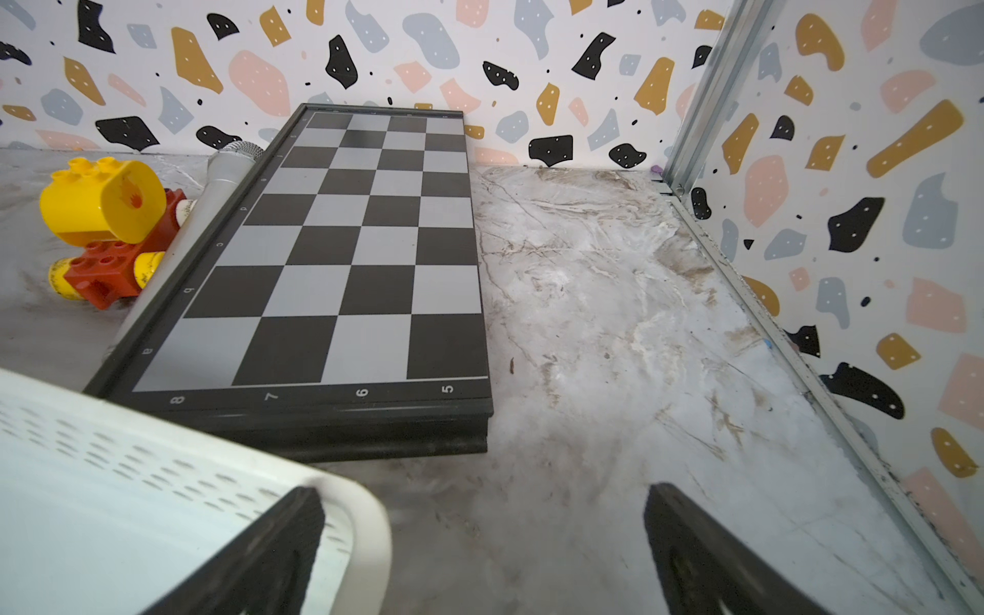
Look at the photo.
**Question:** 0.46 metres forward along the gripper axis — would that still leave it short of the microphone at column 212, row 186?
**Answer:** no

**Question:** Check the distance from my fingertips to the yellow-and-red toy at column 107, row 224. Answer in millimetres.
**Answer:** roughly 279 millimetres

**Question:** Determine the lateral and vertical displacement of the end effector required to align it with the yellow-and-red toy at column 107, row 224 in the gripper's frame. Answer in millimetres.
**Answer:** 235 millimetres to the left, 35 millimetres up

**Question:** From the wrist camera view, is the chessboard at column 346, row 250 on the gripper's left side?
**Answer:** yes

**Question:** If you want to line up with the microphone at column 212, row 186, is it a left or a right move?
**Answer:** left

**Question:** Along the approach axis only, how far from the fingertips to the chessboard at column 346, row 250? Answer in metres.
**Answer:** roughly 0.153 metres

